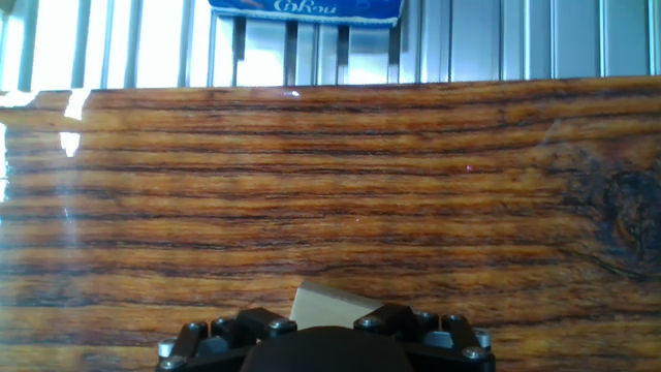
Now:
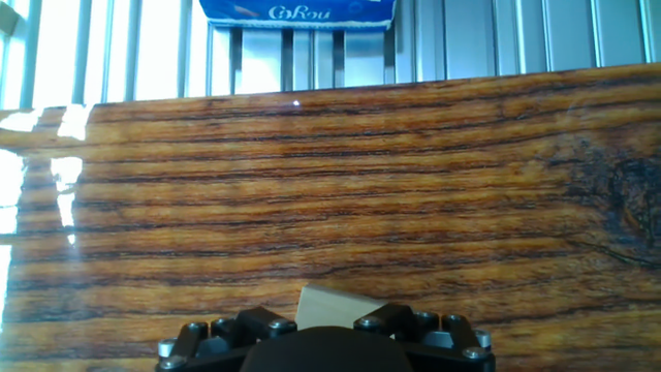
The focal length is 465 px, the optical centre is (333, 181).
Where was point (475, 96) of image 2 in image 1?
[478, 100]
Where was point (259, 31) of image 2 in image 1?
[263, 22]
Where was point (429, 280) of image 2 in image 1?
[421, 282]
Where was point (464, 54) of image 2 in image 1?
[469, 54]
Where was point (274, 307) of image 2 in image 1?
[268, 302]
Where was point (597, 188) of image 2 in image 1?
[592, 199]
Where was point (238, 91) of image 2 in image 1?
[239, 83]
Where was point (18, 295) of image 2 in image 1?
[14, 279]
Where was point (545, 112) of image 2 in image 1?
[546, 119]
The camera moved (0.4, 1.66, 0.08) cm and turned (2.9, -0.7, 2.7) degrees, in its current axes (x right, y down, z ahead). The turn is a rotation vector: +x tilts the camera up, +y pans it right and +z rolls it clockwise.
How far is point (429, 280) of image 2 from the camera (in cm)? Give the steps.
Match in image 1: (421, 282)
Lens distortion: small
With the camera's turn undone = (421, 282) rotated by (-2.9, 0.7, -2.7) degrees = (433, 303)
Disparity in y = 303 - 280 = 23 px
Pixels from centre = 303 - 181 = 122 px
Depth = (focal length × move down - pixels from centre × move ahead) / disparity = (465 × 1.66 - 122 × 0.08) / 23 = (771.9 - 9.76) / 23 = 762.14 / 23 = 33.1 cm
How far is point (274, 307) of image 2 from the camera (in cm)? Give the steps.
Match in image 1: (268, 302)
Lens distortion: small
With the camera's turn undone = (268, 302) rotated by (-2.9, 0.7, -2.7) degrees = (279, 330)
Disparity in y = 330 - 307 = 23 px
Pixels from centre = 330 - 181 = 149 px
Depth = (focal length × move down - pixels from centre × move ahead) / disparity = (465 × 1.66 - 149 × 0.08) / 23 = (771.9 - 11.92) / 23 = 759.98 / 23 = 33.0 cm
